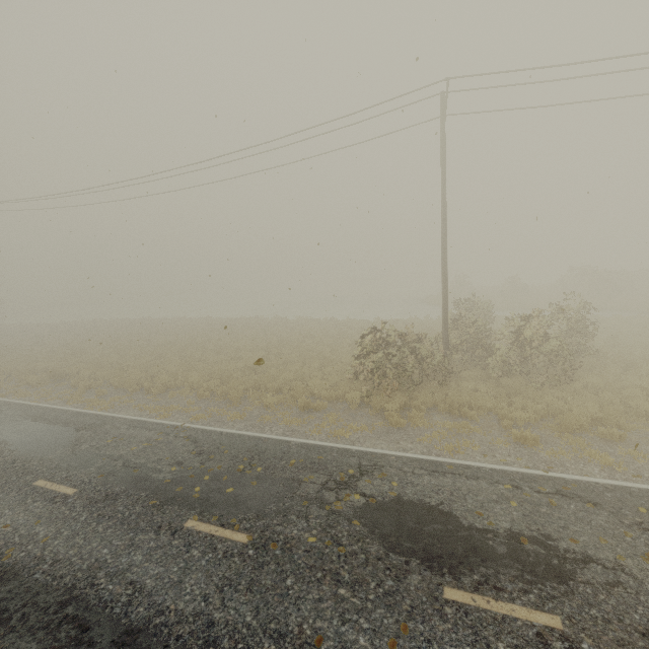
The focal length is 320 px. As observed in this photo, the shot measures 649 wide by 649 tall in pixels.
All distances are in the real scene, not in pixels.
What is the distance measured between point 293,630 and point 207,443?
6120mm

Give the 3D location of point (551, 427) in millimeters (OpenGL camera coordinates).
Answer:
(6684, -3036, -9570)

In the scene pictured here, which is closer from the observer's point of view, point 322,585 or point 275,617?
point 275,617

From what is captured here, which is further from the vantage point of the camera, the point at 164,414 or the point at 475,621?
the point at 164,414

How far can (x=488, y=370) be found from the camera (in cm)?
1345

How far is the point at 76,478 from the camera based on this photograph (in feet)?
27.9

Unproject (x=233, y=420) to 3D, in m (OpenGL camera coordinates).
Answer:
(-3.26, -3.45, -11.67)

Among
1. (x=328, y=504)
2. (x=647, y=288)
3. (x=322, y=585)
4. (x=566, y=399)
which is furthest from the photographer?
(x=647, y=288)

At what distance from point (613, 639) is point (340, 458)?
5530 millimetres

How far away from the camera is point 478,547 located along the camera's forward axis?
5660 mm

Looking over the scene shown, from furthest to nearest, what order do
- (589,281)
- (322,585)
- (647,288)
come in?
1. (647,288)
2. (589,281)
3. (322,585)

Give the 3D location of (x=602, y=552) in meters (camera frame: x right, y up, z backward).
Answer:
(4.63, -3.79, -5.40)

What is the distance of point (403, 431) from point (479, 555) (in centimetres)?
462

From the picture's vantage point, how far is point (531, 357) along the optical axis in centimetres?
1273

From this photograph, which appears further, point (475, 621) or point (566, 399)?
point (566, 399)

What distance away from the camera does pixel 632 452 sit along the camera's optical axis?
8086mm

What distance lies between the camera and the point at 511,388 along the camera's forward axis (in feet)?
39.4

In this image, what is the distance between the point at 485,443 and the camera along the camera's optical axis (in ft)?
29.9

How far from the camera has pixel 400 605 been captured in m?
4.80

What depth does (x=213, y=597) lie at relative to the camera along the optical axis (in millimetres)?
5137
